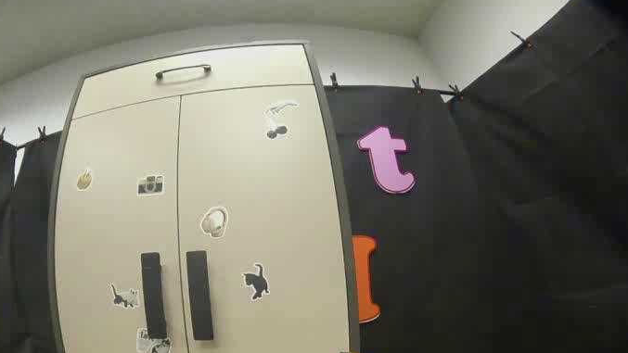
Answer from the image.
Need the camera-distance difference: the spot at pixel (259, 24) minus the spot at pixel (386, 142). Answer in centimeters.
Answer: Roughly 77.3 centimeters farther from the camera.
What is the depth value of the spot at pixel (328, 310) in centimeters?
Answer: Depth: 40.6 centimeters.
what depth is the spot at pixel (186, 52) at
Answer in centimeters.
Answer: It's about 59.7 centimeters away.
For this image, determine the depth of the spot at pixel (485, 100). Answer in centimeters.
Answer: Its depth is about 80.7 centimeters.
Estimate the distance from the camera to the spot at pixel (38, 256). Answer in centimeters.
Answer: I'd estimate 68.5 centimeters.
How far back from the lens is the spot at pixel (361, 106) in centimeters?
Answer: Close to 101.1 centimeters.
